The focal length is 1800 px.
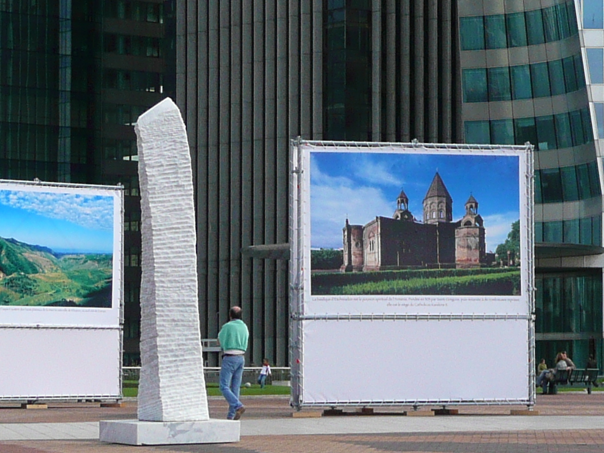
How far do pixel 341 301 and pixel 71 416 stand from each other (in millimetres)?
5586

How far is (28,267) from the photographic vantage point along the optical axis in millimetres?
37167

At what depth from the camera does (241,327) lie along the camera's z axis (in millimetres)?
29954

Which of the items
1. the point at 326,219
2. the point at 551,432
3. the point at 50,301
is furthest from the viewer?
the point at 50,301

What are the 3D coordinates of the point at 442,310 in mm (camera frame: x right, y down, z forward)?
(2479, 1487, 31854)

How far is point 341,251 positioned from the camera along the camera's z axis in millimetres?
31712

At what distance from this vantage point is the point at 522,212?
1277 inches

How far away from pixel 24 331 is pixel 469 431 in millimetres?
13197

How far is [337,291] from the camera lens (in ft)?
104

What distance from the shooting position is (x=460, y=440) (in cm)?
2393

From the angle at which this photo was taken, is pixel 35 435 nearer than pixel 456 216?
Yes

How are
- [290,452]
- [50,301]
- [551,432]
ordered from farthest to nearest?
[50,301] → [551,432] → [290,452]

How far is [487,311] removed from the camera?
3202 cm

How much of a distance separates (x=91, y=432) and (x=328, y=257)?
6574 millimetres

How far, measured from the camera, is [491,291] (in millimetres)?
32229

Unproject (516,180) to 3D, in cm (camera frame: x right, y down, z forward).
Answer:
(389, -84, 3260)

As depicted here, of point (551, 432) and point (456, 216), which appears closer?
point (551, 432)

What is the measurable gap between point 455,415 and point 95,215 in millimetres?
9560

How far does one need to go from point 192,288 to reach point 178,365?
106 cm

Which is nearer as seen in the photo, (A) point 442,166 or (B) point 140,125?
(B) point 140,125

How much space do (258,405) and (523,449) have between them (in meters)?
18.0

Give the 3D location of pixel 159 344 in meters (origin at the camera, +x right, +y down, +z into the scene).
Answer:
(-1.73, 1.44, 22.17)

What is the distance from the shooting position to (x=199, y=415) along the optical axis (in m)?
22.8
